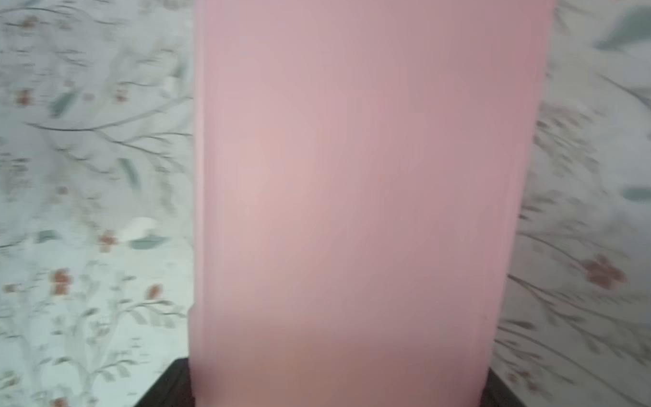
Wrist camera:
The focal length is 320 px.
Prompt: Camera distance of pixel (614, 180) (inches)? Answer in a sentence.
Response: Its depth is about 5.9 inches.

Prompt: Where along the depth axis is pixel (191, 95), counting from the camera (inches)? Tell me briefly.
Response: Around 9.1 inches.

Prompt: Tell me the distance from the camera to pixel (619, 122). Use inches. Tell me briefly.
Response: Estimated at 6.0 inches.

